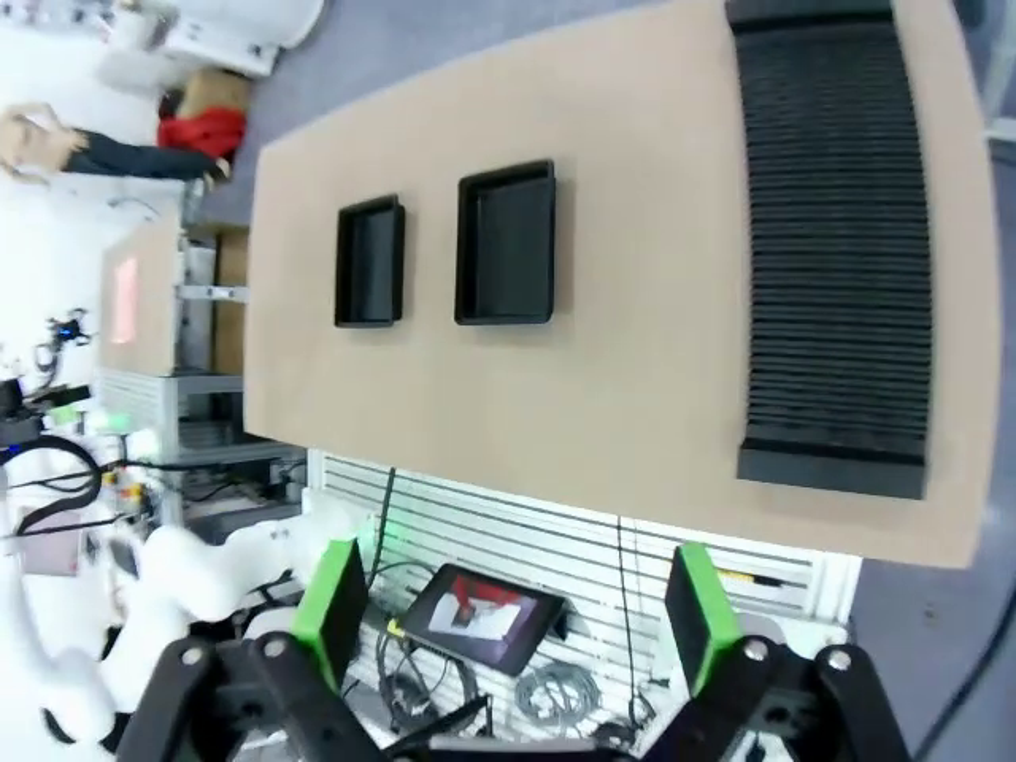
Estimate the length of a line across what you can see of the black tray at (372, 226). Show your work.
True span ≈ 18.9 cm
Edge pixels: (368, 325), (371, 200)
Apparent span = √((371 − 368)² + (325 − 200)²) = 125 px
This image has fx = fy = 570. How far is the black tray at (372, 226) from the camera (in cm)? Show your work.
Depth = focal length × true span / apparent span = 570 × 18.9 / 125 = 86.2 cm
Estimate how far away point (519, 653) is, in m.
0.751
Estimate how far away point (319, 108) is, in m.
2.297
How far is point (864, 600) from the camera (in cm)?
116.3
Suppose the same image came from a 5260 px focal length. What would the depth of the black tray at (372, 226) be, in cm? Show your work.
Depth = focal length × true span / apparent span = 5260 × 18.9 / 125 = 795.3 cm
